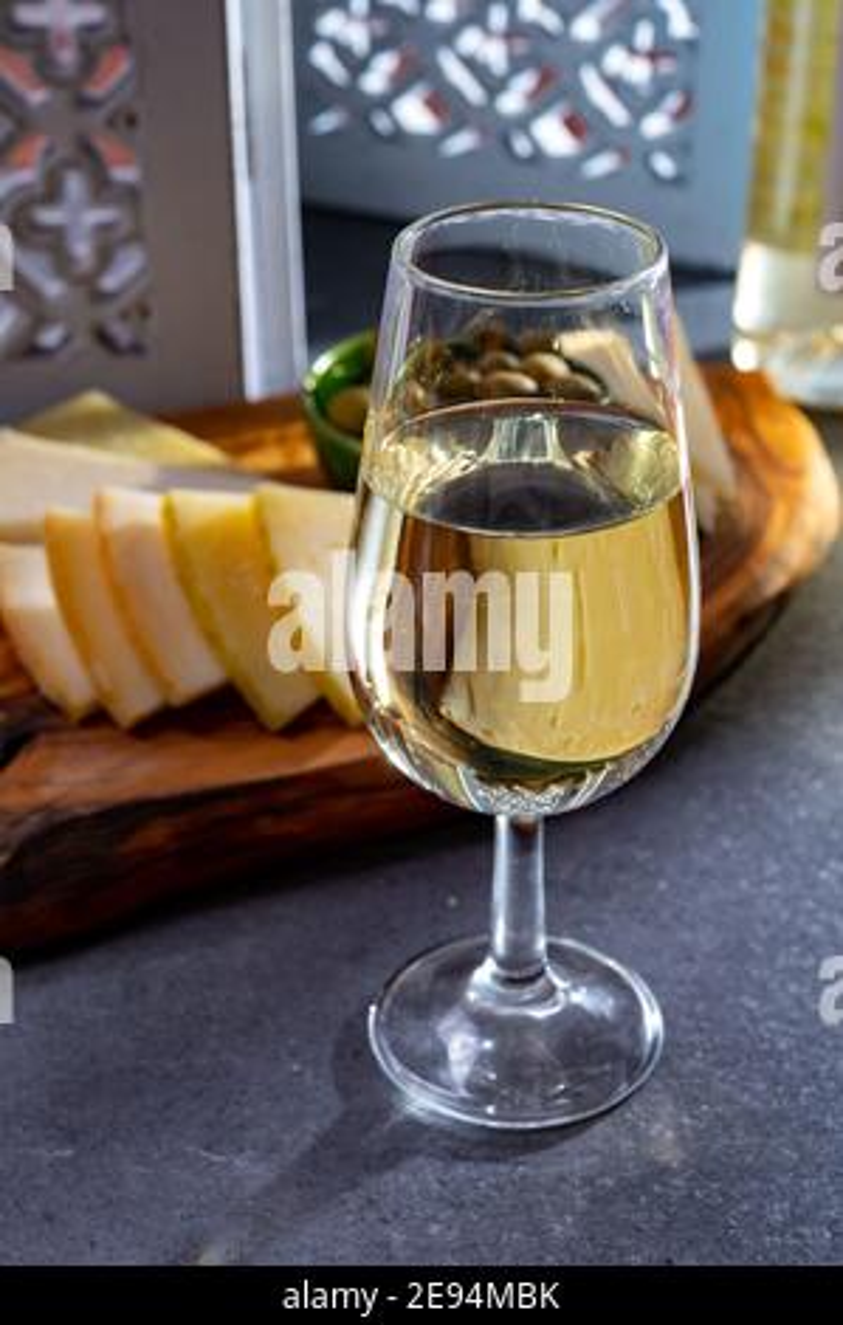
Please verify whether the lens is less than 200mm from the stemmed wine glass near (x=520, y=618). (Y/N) N
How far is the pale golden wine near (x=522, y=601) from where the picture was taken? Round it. Looks like 58cm.
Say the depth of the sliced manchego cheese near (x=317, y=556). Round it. 73cm, roughly.
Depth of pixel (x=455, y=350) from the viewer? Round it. It's 59cm away.
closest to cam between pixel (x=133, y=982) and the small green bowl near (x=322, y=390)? It looks like pixel (x=133, y=982) is nearer.
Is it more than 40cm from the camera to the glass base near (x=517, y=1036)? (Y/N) Y
